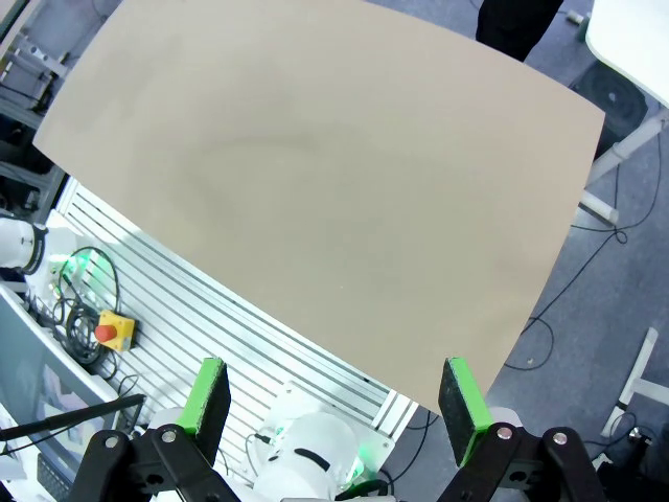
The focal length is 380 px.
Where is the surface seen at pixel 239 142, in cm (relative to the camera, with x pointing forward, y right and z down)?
(63.1, -17.0, -20.4)

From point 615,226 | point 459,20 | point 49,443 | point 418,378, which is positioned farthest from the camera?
point 459,20

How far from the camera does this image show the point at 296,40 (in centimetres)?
64.0

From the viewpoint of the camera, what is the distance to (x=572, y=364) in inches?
50.25

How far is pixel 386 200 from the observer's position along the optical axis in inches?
22.70

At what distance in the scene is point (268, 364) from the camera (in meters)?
0.719

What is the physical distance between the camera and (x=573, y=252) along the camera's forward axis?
52.14 inches

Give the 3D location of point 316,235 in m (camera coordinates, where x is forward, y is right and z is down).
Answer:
(0.588, -0.032, -0.036)

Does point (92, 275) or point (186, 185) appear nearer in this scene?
point (186, 185)

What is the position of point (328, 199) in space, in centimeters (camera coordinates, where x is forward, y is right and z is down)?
(59.2, -1.2, -9.4)

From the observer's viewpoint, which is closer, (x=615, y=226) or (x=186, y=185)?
(x=186, y=185)

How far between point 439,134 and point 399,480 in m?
1.379

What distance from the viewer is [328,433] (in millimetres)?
608

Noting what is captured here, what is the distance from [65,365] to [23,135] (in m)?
1.544

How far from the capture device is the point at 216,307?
2.462 feet

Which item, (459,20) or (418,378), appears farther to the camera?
(459,20)

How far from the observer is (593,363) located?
4.127ft

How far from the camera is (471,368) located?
1.731 feet

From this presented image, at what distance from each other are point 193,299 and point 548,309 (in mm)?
1271

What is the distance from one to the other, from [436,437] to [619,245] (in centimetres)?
111.1

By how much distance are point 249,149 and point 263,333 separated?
0.351 metres

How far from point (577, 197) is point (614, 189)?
1.141m

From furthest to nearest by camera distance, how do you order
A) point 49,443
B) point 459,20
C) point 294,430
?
point 459,20, point 49,443, point 294,430
